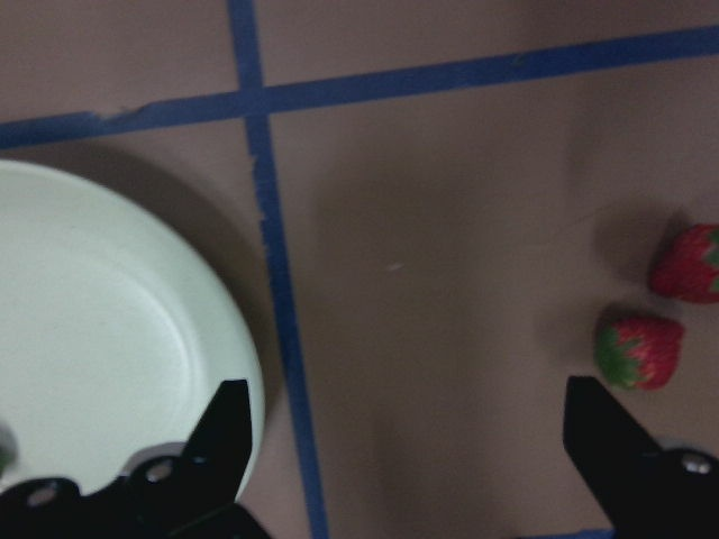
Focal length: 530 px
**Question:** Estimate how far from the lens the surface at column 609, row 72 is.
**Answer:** 19.5 centimeters

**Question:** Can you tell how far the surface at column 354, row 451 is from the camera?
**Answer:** 25.8 centimeters

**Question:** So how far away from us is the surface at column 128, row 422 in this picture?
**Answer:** 24.3 centimeters

